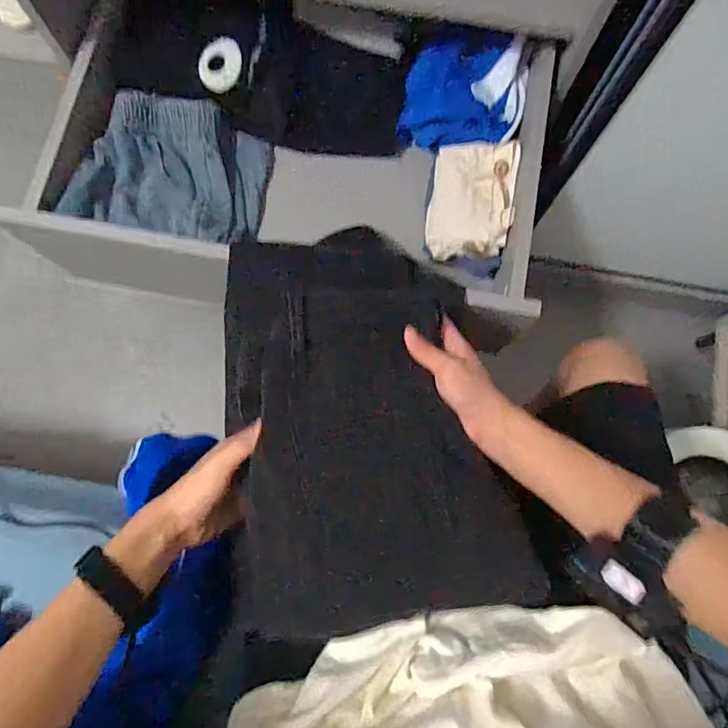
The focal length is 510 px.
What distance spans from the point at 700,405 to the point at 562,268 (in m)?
0.45

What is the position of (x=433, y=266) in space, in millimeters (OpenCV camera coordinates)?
(104, -146, 771)

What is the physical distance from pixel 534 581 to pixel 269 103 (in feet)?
2.47

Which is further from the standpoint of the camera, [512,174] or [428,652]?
[512,174]

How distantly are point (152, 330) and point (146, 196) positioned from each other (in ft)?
1.27

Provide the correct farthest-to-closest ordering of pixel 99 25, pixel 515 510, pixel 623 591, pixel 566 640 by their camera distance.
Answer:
pixel 99 25 > pixel 515 510 > pixel 566 640 > pixel 623 591

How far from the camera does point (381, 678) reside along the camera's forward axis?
405 mm

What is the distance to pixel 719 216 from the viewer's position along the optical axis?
1.03 m

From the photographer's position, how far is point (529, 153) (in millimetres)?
710

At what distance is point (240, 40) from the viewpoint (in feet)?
2.49

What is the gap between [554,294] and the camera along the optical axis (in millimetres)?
1129

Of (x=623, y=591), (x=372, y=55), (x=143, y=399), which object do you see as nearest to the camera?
(x=623, y=591)

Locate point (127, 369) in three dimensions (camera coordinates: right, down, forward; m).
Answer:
(-0.489, 0.012, 1.058)

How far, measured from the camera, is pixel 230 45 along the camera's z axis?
2.472ft

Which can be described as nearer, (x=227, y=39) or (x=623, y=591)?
(x=623, y=591)

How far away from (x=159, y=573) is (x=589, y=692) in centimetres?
35.2

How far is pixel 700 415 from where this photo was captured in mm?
1159

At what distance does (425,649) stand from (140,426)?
2.768 ft

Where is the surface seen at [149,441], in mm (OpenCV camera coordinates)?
(-294, 106, 702)

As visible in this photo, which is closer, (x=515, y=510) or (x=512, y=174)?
(x=515, y=510)

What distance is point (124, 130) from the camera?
0.74 meters

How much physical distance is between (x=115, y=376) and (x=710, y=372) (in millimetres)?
1251

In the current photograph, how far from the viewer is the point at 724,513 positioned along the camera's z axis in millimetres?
830
